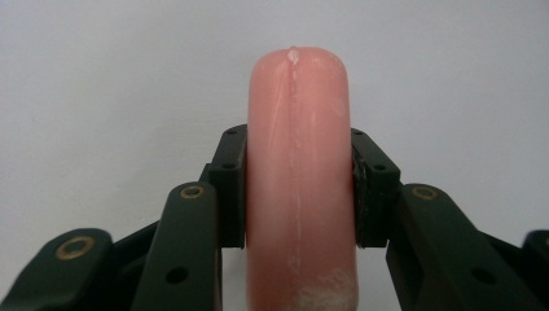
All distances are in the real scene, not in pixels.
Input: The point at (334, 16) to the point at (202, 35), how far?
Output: around 7.8cm
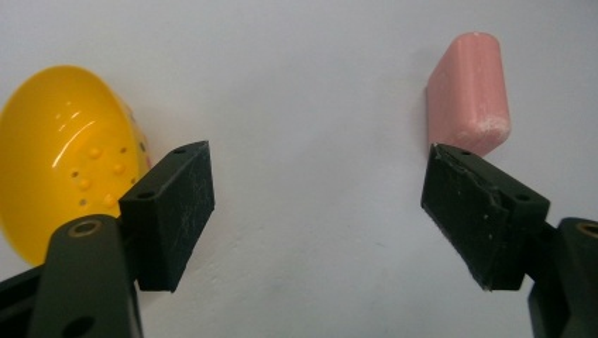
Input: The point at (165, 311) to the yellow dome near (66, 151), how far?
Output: around 11.7cm
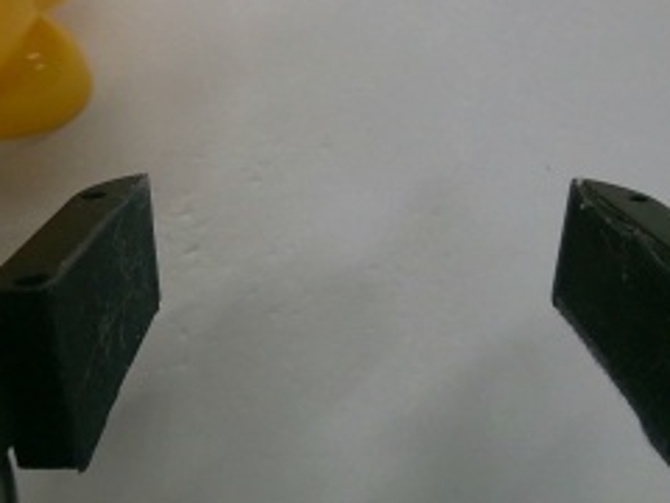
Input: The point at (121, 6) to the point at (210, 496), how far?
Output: around 12.1cm
